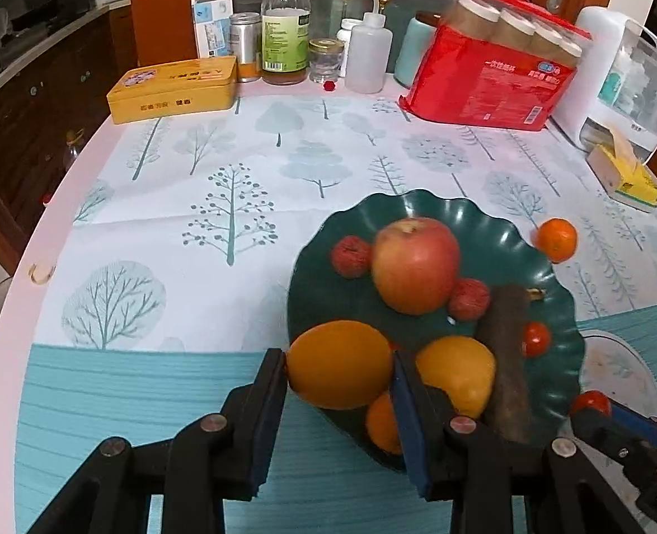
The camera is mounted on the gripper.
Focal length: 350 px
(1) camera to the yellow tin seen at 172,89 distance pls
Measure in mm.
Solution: 380
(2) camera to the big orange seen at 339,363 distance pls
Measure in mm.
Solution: 108
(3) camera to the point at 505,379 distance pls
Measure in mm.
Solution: 191
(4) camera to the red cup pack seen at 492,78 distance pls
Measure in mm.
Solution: 381
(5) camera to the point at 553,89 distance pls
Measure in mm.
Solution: 407
